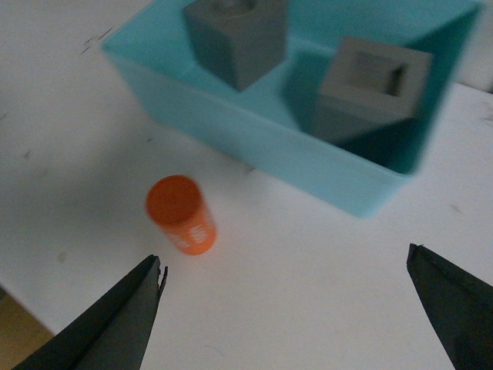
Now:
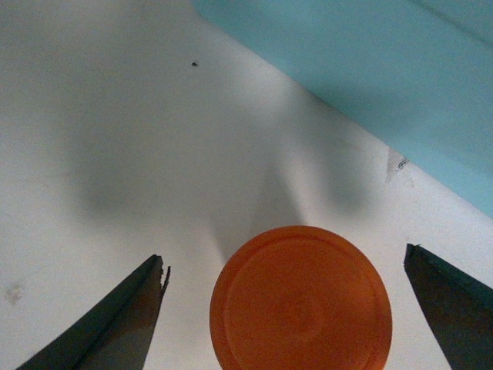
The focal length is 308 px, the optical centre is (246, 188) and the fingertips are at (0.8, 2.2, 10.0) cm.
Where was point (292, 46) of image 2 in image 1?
[192, 118]
